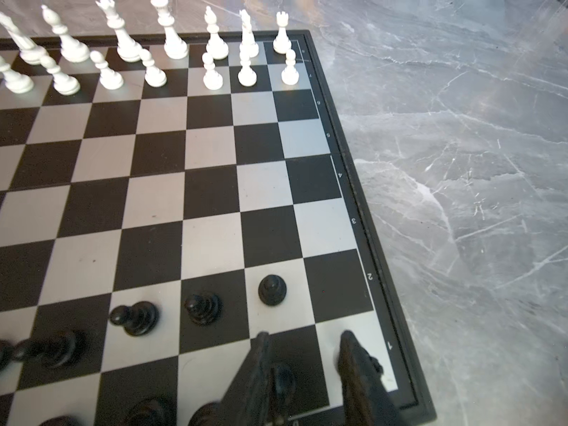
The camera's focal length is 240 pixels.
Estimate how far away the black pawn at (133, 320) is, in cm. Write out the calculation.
Real size ≈ 1.5 cm
Opposite edges: (131, 306), (137, 335)
Apparent size = sqrt((137 - 131)^2 + (335 - 306)^2) = 30 px
Depth = focal length * real size / apparent size = 240 * 1.5 / 30 = 12.0 cm
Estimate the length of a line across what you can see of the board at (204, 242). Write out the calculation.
Real size ≈ 28.4 cm
Opposite edges: (204, 34), (204, 403)
Apparent size = 403 - 34 = 369 px
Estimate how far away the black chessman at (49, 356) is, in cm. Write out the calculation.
Real size ≈ 1.4 cm
Opposite edges: (45, 338), (52, 368)
Apparent size = sqrt((52 - 45)^2 + (368 - 338)^2) = 31 px
Depth = focal length * real size / apparent size = 240 * 1.4 / 31 = 10.8 cm
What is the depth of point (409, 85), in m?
0.265
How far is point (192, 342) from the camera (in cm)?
12.4
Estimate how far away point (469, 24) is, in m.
0.335
